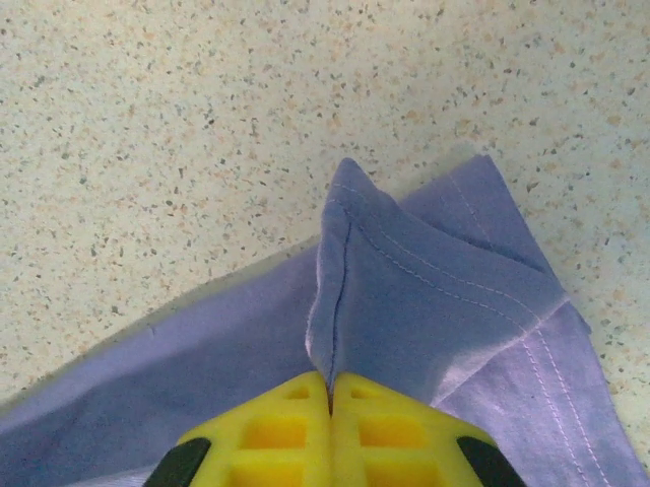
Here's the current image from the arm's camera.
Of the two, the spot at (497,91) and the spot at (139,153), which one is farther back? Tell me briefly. The spot at (139,153) is more distant.
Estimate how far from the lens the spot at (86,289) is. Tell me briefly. Estimated at 19.6cm.
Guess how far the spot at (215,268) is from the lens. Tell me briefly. Approximately 18.2cm.
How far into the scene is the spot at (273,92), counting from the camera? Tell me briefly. Estimated at 18.1cm.
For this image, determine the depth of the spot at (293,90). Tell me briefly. I'd say 17.9cm.
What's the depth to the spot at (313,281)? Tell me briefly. Looks like 17.1cm.
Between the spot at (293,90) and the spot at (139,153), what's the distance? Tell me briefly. ~8.1cm
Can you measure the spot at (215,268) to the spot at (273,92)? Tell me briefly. I'd say 8.4cm.
